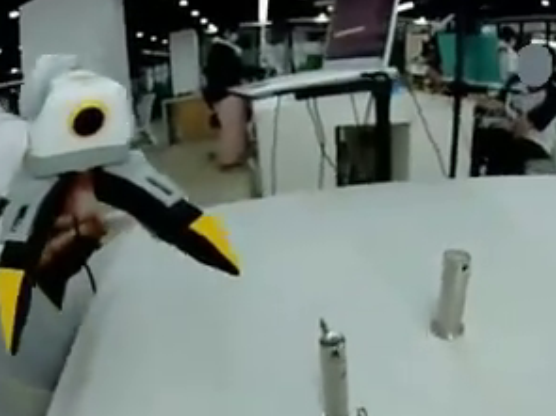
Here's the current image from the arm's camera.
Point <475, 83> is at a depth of 1609 millimeters.
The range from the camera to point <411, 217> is 481 millimeters.
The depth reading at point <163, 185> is 296 millimeters.
